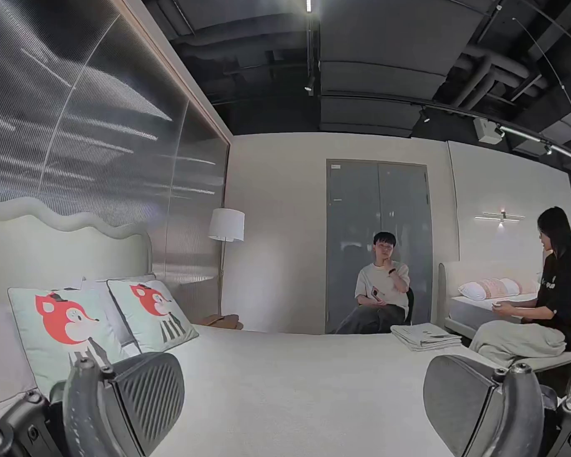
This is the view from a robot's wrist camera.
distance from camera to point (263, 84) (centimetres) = 340
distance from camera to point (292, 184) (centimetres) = 312
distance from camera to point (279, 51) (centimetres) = 268
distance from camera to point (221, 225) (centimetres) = 231
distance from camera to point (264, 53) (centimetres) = 272
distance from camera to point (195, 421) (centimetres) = 46
